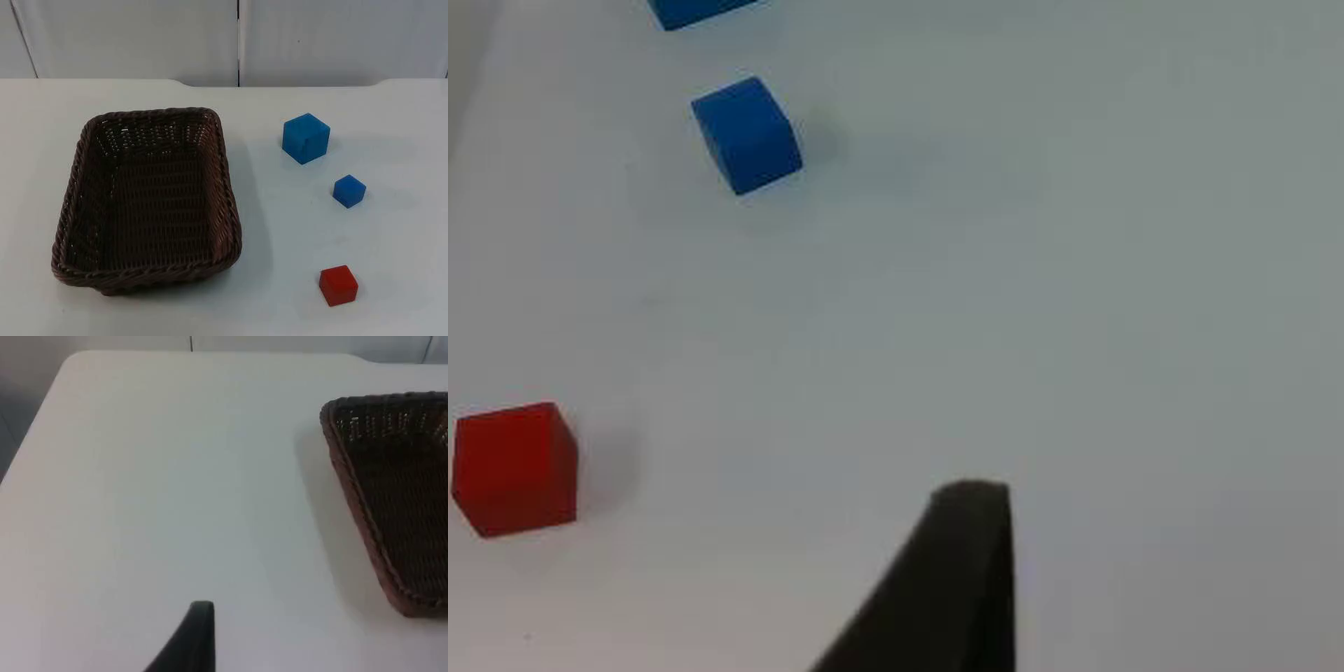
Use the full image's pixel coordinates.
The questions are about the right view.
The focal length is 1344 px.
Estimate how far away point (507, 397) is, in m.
0.464
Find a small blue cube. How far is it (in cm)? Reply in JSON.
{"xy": [748, 134], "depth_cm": 50.7}
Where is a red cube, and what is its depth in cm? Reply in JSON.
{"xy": [515, 470], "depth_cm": 41.3}
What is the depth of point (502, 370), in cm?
47.1
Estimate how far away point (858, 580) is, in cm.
41.8
